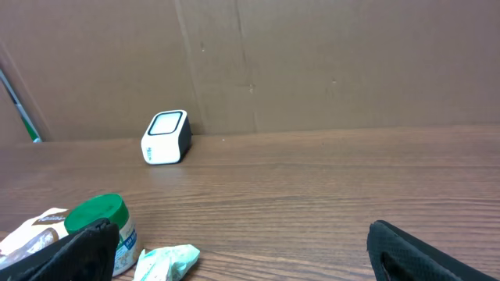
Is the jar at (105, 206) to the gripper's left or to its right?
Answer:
Left
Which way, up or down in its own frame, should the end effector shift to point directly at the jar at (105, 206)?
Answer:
Down
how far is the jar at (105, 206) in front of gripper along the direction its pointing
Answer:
About 0.177 m
